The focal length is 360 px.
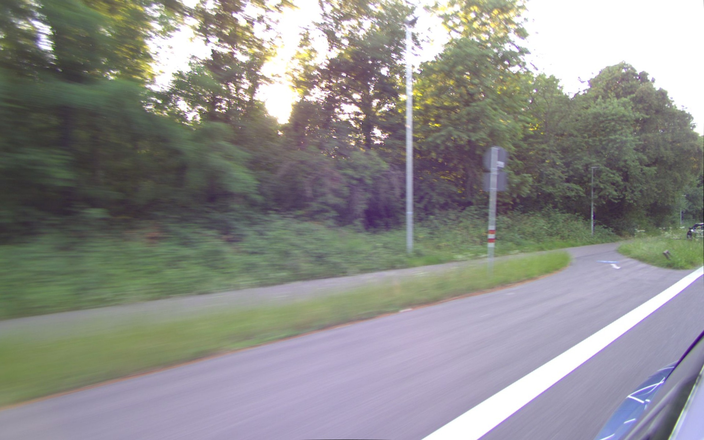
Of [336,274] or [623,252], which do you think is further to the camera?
[623,252]

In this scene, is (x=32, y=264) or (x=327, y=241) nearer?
(x=32, y=264)

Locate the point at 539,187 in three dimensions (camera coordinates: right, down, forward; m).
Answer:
(14.25, -2.00, 26.95)

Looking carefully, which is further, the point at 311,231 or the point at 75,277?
the point at 311,231

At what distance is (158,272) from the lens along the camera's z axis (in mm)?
7852

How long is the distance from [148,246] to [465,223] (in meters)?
13.9

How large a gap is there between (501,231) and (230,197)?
13.0 meters

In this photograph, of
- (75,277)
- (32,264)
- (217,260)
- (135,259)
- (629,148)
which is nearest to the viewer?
(32,264)

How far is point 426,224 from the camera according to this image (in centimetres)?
1853

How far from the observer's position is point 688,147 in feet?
95.7

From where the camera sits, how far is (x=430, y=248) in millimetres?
15113

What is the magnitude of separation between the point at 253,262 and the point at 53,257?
409cm

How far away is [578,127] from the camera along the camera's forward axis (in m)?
28.6

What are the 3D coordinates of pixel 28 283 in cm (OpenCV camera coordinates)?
(-572, 116, 652)

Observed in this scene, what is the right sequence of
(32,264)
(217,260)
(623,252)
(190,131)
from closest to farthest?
(32,264) → (217,260) → (190,131) → (623,252)

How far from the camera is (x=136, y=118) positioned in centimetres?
886

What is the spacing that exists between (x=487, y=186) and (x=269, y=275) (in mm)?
5784

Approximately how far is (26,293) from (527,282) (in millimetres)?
10235

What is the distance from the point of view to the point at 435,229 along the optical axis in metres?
16.9

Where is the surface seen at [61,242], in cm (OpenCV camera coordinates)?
(-695, 62, 885)

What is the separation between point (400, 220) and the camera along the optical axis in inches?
735

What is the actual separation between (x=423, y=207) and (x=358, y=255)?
1055 cm

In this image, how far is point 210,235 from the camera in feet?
35.0
